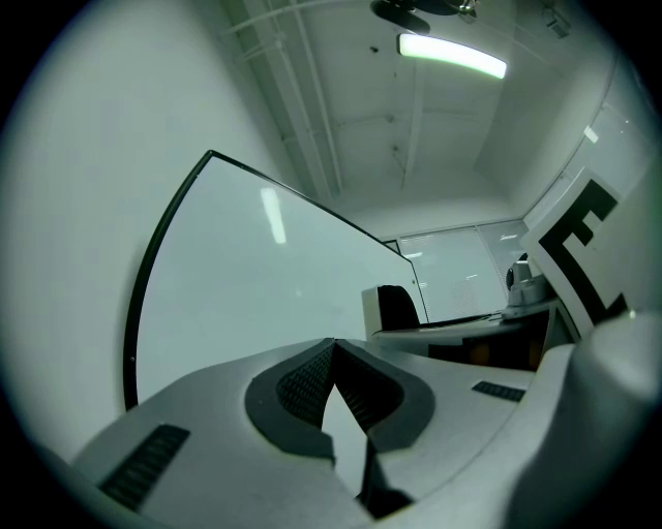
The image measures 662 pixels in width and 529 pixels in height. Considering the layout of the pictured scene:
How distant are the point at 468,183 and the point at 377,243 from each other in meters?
2.839

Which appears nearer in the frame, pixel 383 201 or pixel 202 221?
pixel 202 221

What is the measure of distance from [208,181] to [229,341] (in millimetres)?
323

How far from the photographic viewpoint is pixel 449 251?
70.41 inches

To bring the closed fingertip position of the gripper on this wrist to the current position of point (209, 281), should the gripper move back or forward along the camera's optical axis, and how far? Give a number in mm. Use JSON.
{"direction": "forward", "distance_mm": 104}

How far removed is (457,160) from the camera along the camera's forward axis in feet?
6.610

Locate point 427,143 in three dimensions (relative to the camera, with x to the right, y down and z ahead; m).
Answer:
(1.479, -1.858, 1.819)

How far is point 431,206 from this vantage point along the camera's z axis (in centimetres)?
204.4

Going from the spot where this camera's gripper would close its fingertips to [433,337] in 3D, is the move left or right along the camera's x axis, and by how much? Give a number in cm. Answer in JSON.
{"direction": "right", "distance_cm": 5.0}

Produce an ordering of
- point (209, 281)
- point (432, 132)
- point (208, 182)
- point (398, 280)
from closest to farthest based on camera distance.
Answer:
point (209, 281) < point (208, 182) < point (398, 280) < point (432, 132)

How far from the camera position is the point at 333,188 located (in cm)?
241.0

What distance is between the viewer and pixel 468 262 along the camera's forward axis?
5.505 feet

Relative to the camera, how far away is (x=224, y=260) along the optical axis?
0.800 ft

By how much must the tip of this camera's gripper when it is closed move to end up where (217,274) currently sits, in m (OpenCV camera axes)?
(-0.198, -0.035, 0.118)

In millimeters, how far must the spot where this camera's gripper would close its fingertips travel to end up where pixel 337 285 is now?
311

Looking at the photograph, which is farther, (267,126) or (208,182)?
(267,126)

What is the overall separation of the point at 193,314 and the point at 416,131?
263.8 centimetres

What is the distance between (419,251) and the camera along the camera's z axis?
188.9cm

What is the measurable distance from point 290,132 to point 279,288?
210.9 centimetres

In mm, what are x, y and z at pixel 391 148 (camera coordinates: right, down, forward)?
(893, -1721, 1931)

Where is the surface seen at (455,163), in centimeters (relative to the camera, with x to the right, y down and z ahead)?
(222.8, -179.7, 207.6)

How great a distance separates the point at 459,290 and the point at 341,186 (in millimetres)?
2230

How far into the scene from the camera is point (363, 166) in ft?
7.255

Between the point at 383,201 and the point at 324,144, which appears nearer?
the point at 324,144

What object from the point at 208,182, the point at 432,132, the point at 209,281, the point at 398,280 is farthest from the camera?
the point at 432,132

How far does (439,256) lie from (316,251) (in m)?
2.009

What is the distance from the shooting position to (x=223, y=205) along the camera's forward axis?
10.79 inches
